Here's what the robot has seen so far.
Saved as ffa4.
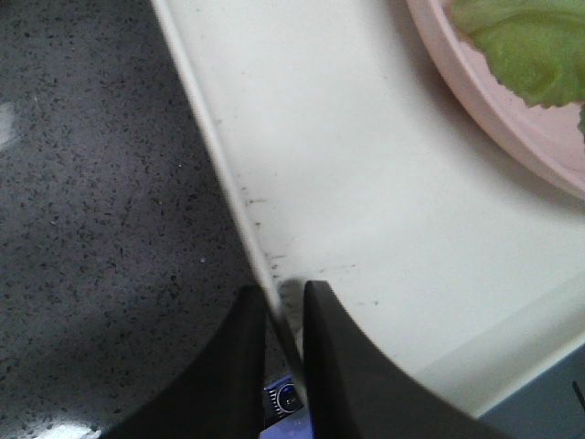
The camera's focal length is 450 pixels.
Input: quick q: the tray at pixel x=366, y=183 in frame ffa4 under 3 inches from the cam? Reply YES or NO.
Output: NO
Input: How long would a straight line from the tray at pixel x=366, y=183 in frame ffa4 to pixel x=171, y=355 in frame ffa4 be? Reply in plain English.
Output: As the crow flies, the tray at pixel x=366, y=183 in frame ffa4 to pixel x=171, y=355 in frame ffa4 is 4.9 inches.
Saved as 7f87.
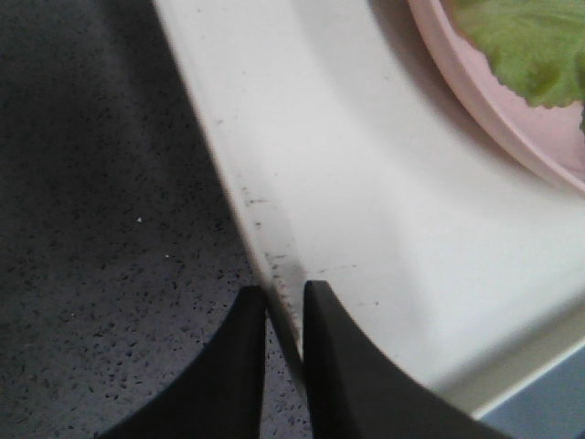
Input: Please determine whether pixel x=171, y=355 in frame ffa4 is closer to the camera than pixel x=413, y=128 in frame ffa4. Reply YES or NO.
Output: NO
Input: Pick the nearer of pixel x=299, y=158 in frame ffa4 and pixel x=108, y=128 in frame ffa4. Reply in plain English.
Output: Comparing pixel x=299, y=158 in frame ffa4 with pixel x=108, y=128 in frame ffa4, the nearer to the camera is pixel x=299, y=158 in frame ffa4.
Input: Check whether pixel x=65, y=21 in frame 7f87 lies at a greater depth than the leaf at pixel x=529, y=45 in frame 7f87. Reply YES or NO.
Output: YES
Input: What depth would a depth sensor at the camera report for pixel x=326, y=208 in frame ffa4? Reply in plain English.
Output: The camera sees pixel x=326, y=208 in frame ffa4 at a depth of 5.3 inches.
